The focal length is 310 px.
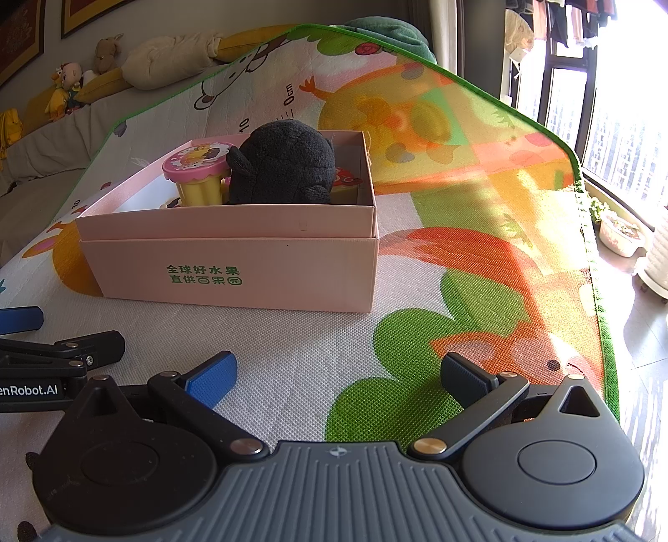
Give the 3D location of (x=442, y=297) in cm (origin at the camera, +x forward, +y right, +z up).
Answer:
(19.0, 6.7, -1.1)

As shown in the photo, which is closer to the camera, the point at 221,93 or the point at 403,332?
the point at 403,332

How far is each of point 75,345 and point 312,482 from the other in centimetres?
13.5

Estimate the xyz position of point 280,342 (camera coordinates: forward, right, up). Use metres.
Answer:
(0.163, -0.030, -0.033)

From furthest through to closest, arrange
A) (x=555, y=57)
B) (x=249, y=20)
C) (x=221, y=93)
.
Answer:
(x=555, y=57)
(x=249, y=20)
(x=221, y=93)

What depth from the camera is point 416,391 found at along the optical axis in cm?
13.8

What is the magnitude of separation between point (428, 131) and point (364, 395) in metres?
0.352

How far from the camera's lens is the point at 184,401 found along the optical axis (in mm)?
70

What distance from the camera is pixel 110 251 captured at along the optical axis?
161mm

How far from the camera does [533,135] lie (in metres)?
0.303

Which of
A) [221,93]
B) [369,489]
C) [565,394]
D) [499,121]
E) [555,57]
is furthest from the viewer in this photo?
[555,57]

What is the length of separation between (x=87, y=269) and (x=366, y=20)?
697 millimetres

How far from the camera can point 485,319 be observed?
17.4 centimetres

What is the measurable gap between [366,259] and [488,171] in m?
0.255

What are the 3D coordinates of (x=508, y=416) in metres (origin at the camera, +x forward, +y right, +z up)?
(0.069, 0.046, -0.037)

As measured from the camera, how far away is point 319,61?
43.0cm

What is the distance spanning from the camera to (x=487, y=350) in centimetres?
15.5

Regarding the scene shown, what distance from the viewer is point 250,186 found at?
0.183 m

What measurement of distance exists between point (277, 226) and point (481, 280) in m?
0.144

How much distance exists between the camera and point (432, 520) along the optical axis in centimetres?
3.4

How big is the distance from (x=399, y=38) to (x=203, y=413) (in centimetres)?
70.4

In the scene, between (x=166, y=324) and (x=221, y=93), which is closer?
(x=166, y=324)

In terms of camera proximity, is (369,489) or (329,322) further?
(329,322)
